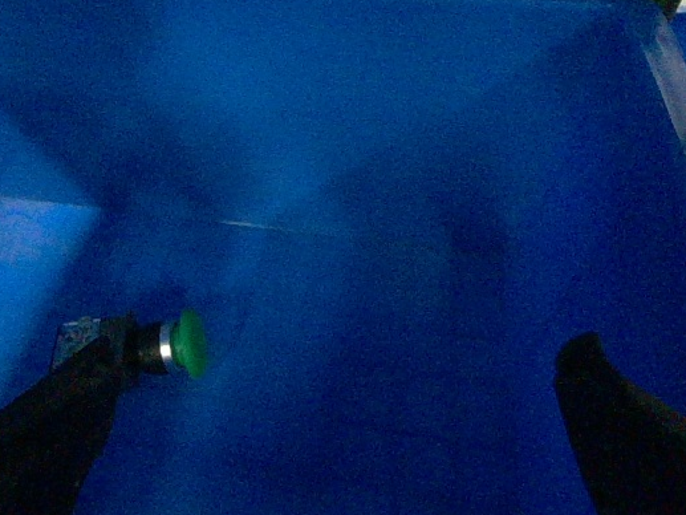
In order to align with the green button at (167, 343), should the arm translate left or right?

Left, that's it.

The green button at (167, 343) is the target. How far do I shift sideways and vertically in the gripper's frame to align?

The gripper should go 7.3 cm to the left and 11.9 cm down.

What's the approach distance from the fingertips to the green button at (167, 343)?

Around 13.4 cm to go.

